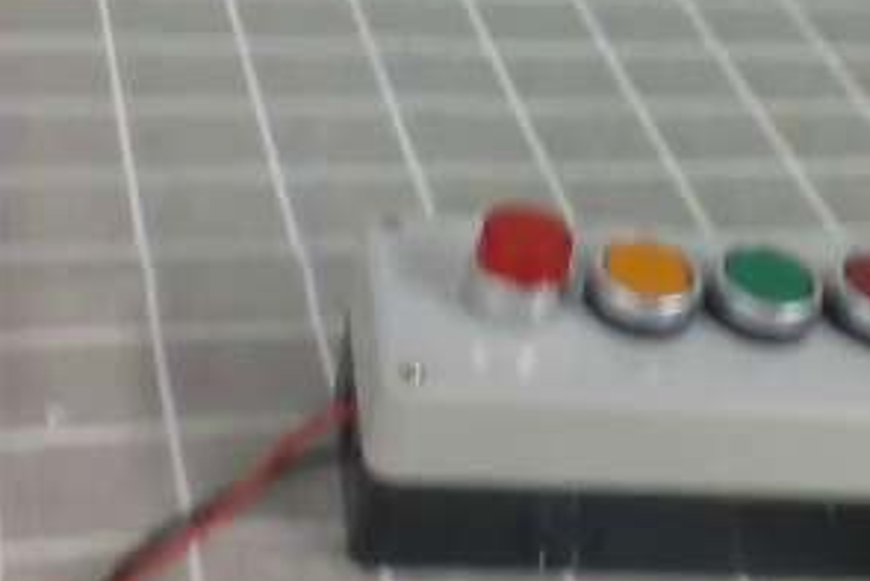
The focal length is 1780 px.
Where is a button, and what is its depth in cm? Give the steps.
Location: (768, 293)
Edges: (718, 275), (817, 314)
Size in pixels = √((817 − 718)² + (314 − 275)²) = 106 px
Physical size ≈ 2.6 cm
Distance = focal length × physical size / size in pixels = 1780 × 2.6 / 106 = 43.7 cm
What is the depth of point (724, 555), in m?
0.47
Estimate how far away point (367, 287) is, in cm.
45.9
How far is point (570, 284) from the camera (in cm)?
46.0
